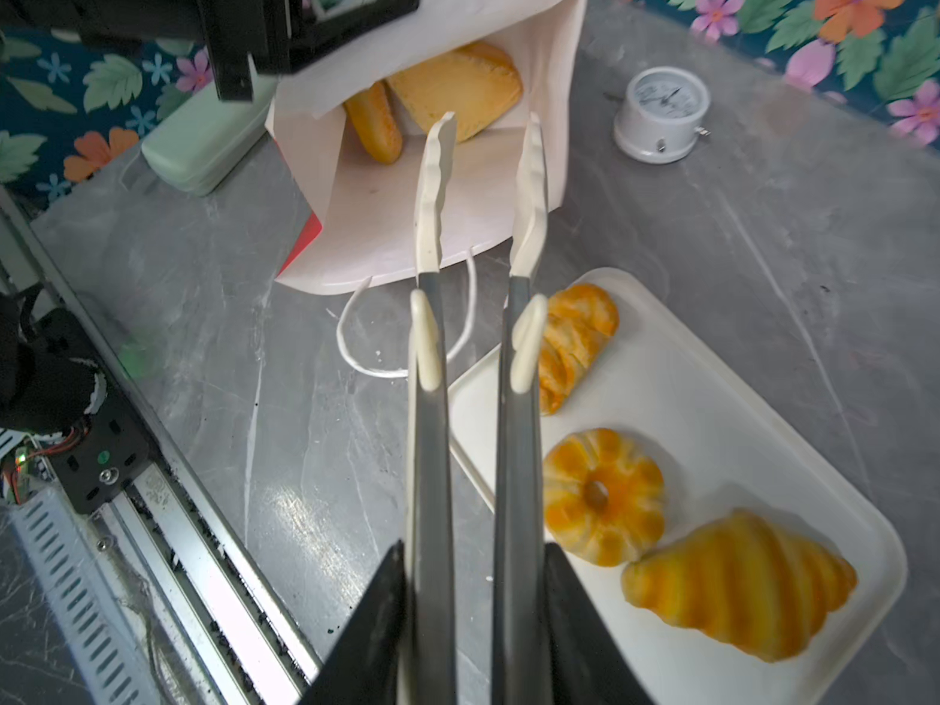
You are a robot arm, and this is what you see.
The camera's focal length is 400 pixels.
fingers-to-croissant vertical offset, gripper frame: 161 mm down.
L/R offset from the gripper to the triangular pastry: 5 mm left.
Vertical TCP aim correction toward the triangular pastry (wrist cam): Up.
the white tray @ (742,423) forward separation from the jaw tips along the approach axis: 200 mm.
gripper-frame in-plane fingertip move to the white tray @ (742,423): 223 mm right, 123 mm down.
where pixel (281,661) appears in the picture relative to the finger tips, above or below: Below.
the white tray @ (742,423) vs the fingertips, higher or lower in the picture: Higher.
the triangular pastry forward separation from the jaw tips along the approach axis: 345 mm.
